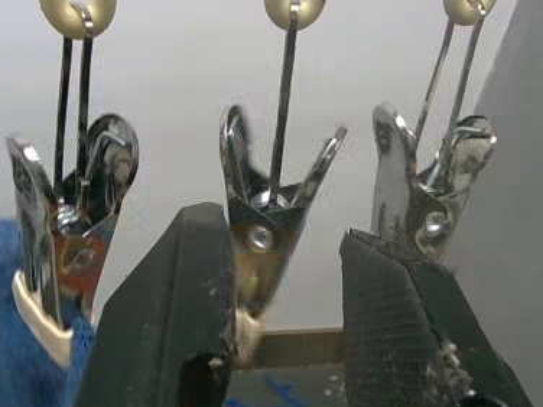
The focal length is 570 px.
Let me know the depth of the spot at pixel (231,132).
Approx. 0.173 m

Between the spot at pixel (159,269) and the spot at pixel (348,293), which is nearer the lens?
The spot at pixel (159,269)

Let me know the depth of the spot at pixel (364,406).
Approx. 0.083 m

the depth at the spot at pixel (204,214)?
Approx. 0.093 m

